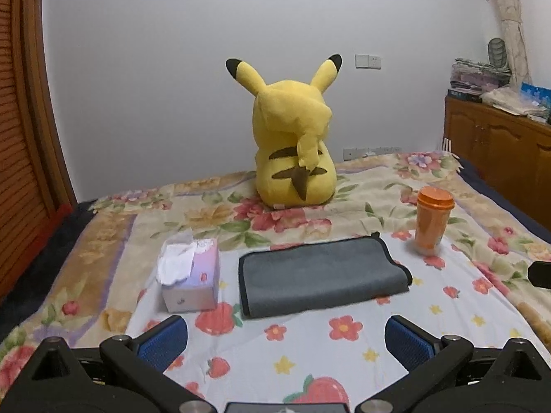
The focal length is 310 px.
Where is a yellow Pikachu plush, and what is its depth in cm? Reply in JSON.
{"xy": [293, 142], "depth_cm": 80.5}
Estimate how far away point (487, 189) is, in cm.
95.4
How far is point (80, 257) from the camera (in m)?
0.650
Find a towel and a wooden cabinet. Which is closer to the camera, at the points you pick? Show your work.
Towel: at (321, 277), depth ≈ 56.1 cm
Wooden cabinet: at (542, 168), depth ≈ 108.3 cm
Comparison: 56.1 < 108.3
Closer to the camera: towel
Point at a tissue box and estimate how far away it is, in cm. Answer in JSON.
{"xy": [191, 277], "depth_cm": 50.1}
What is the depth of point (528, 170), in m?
1.193
